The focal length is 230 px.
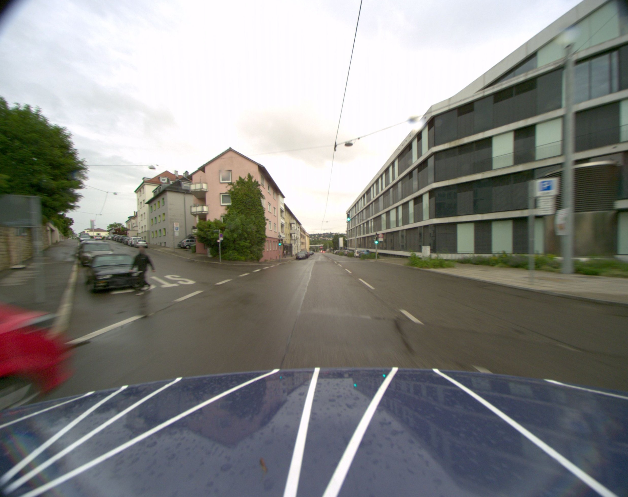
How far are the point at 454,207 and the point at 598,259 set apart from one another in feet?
40.5

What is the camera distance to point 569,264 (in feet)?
33.3

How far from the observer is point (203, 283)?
1123 cm

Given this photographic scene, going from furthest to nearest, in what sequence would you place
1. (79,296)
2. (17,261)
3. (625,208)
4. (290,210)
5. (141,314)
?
(290,210) > (17,261) > (625,208) > (79,296) > (141,314)

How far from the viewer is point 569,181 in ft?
33.3

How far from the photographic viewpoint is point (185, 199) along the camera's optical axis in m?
42.8

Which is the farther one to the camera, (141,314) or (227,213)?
(227,213)

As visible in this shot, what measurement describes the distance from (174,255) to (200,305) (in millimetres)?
26384

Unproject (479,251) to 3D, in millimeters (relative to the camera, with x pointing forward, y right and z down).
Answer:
(20899, 15108, 299)

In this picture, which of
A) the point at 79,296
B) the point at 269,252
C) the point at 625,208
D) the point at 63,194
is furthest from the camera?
the point at 269,252

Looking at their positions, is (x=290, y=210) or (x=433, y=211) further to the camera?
(x=290, y=210)

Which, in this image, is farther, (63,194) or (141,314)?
(63,194)

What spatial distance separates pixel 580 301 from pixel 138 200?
3123 inches

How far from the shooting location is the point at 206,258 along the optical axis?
26545mm

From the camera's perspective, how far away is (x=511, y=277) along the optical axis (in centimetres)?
1074

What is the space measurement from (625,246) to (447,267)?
458 inches

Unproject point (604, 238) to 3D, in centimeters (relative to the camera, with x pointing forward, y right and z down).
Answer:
(1123, 1442, -48)

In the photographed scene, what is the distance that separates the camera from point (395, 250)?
1427 inches

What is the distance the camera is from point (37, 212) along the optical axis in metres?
6.80

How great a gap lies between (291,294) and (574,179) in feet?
51.1

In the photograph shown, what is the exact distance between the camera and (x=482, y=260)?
16.3m

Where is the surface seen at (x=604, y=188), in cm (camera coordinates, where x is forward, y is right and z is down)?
(1114, 1424, -293)

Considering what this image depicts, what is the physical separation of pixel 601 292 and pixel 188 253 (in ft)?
119
